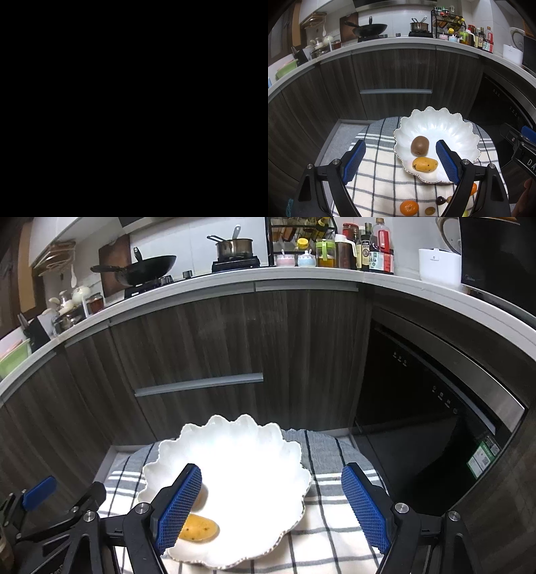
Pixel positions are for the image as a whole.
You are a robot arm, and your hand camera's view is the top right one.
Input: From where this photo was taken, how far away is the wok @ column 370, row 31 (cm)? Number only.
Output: 63.8
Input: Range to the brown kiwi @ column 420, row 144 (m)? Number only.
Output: 0.291
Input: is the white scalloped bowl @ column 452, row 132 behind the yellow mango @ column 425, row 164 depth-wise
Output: Yes
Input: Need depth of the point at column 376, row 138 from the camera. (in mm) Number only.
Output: 379
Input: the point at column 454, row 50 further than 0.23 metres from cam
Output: Yes
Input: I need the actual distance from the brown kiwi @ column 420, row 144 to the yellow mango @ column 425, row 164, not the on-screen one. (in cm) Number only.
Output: 6.2
